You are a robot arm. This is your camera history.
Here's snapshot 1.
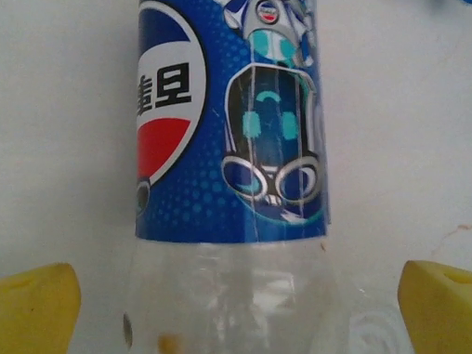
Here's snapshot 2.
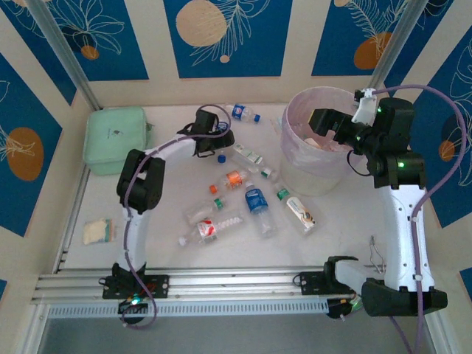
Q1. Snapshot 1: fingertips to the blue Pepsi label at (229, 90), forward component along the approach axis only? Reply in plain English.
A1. The blue Pepsi label at (229, 90) is 0.5 inches ahead.

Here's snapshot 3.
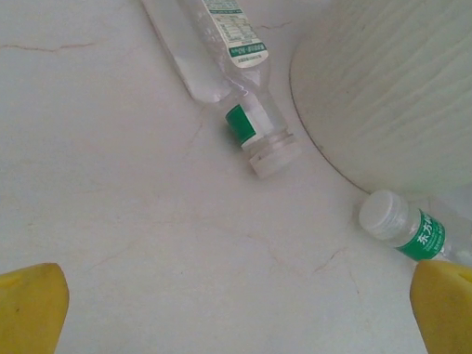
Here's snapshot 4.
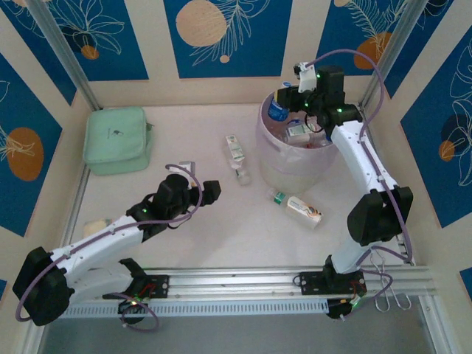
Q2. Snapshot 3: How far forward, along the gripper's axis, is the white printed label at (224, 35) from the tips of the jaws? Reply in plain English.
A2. 8.5 inches.

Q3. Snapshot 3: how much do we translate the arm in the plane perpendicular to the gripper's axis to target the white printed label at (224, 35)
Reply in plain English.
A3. Roughly 0.3 inches left and 1.1 inches up.

